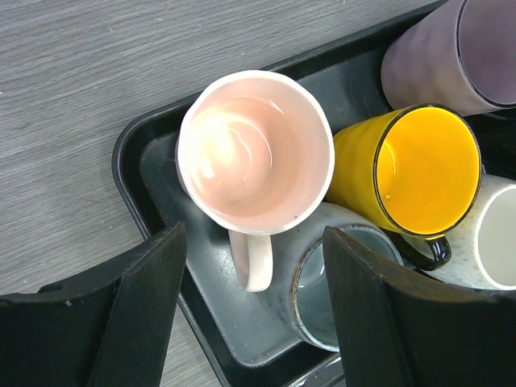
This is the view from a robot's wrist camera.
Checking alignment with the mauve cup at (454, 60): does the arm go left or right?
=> right
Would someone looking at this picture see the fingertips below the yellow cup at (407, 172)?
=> Yes
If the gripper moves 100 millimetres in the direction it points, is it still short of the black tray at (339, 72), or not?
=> Yes
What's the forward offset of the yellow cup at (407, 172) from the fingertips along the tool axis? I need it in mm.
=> 102
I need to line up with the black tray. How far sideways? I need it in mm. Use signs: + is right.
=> +73
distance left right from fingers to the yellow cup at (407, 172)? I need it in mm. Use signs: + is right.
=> +128
